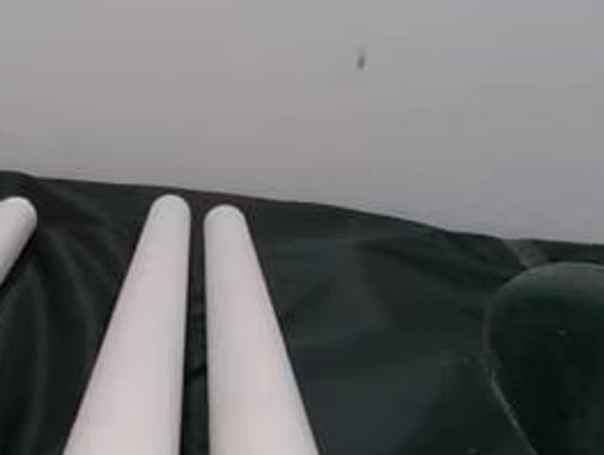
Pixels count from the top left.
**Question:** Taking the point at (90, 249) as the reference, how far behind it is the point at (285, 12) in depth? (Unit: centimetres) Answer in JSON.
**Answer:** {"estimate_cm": 14.5}

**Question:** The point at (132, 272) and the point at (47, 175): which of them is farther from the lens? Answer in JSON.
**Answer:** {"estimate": "point at (47, 175)"}

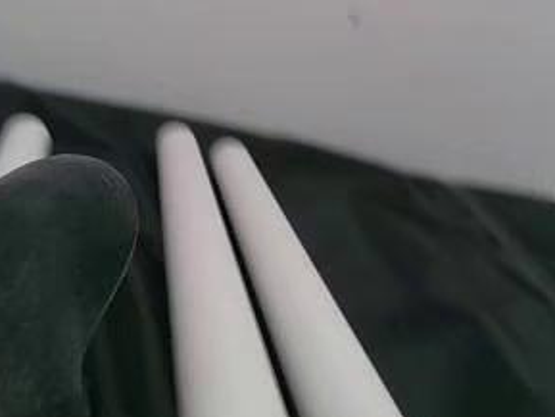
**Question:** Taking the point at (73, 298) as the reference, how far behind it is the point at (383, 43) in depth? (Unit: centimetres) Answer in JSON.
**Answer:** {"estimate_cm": 52.2}

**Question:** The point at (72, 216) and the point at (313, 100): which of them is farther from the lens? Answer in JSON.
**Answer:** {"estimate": "point at (313, 100)"}

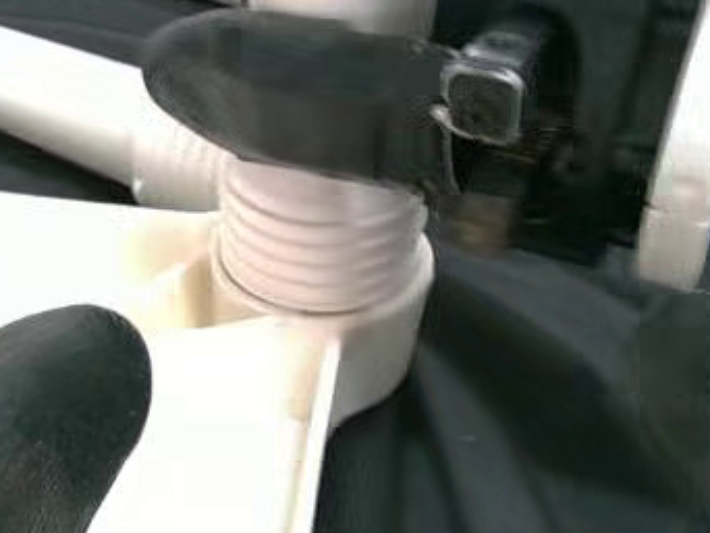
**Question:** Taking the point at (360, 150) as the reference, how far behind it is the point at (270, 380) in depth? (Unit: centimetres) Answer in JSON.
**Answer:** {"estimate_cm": 3.8}

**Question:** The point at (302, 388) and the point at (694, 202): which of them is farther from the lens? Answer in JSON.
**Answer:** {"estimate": "point at (302, 388)"}

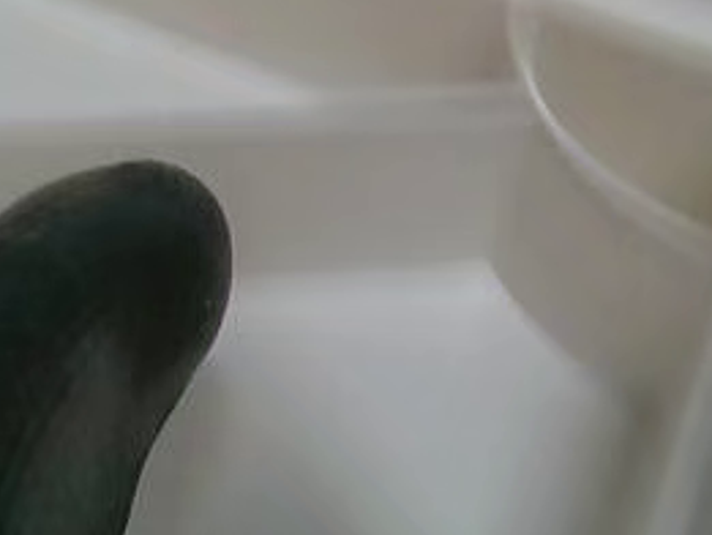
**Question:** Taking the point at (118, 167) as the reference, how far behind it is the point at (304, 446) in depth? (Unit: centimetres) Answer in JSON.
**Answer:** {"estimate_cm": 5.1}

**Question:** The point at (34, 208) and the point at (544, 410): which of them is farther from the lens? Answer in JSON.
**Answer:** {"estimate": "point at (544, 410)"}

